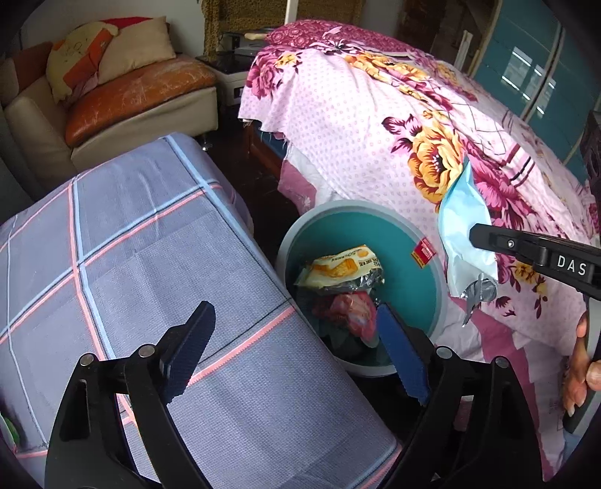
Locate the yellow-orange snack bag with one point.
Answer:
(344, 265)

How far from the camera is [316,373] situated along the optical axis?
0.15 m

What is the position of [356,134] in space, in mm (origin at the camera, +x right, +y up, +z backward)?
(95, 168, -316)

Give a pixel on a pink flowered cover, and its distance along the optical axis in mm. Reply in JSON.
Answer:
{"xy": [394, 112], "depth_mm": 272}

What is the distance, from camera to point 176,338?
77 mm

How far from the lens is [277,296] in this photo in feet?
0.59

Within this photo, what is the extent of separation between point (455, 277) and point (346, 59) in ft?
1.44

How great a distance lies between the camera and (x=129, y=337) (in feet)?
0.46

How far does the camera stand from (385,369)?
0.20 m

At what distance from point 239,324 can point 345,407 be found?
10.4 centimetres

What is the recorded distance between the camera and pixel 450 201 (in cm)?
15.1

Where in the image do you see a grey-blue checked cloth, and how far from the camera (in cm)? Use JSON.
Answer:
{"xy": [131, 245], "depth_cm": 18.2}

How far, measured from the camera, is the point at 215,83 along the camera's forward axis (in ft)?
2.32

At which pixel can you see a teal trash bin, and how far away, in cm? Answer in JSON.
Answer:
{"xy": [409, 293], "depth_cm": 34.0}

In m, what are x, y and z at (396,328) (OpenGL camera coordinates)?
(0.044, -0.036, -0.089)

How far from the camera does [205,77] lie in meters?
0.66

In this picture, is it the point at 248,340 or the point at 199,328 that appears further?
the point at 248,340

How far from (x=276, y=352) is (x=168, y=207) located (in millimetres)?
174

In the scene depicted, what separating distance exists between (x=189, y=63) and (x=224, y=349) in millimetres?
1077

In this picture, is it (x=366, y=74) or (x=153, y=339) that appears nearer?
(x=153, y=339)

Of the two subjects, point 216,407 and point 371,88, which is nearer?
point 216,407
